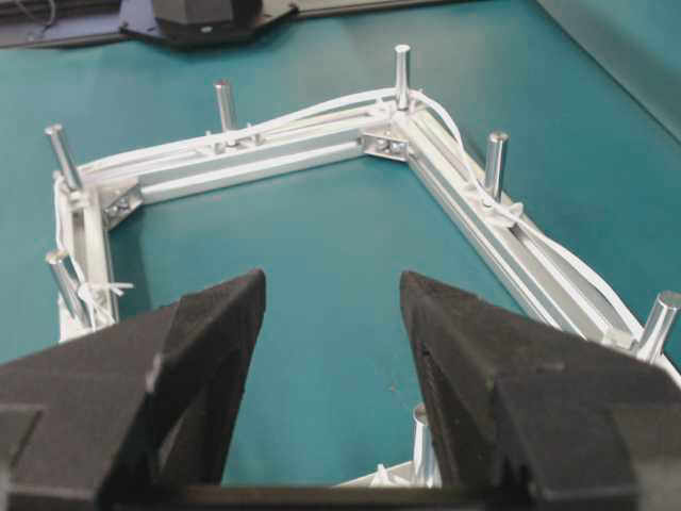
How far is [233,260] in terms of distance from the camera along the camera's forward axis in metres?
0.471

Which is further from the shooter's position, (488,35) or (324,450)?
(488,35)

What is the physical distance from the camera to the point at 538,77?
0.661m

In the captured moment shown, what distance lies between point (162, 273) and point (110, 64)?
354 mm

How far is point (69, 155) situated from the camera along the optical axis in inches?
18.51

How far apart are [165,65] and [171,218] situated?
0.878 feet

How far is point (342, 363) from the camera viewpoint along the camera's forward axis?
0.396m

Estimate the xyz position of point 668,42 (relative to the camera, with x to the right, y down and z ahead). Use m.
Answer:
(0.285, -0.192, 0.592)

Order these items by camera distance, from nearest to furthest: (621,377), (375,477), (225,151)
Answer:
(621,377), (375,477), (225,151)

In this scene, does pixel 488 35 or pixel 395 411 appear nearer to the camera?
pixel 395 411

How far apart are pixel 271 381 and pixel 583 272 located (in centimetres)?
18.1

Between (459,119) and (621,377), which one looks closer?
(621,377)

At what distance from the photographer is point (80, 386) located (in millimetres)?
86

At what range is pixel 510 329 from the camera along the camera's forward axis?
0.108 meters

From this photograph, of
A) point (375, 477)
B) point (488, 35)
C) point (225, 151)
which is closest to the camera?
point (375, 477)

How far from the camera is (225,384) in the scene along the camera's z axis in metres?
0.129

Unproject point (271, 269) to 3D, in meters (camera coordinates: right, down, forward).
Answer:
(-0.043, 0.003, 0.461)

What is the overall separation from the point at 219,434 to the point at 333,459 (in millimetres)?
235

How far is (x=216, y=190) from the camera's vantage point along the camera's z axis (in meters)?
0.537

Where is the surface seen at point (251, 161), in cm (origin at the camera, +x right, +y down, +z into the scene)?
(-6.6, -8.1, 54.0)

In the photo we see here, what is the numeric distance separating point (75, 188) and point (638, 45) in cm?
49.6

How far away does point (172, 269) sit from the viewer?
1.525 feet

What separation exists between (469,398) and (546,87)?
60.0 cm
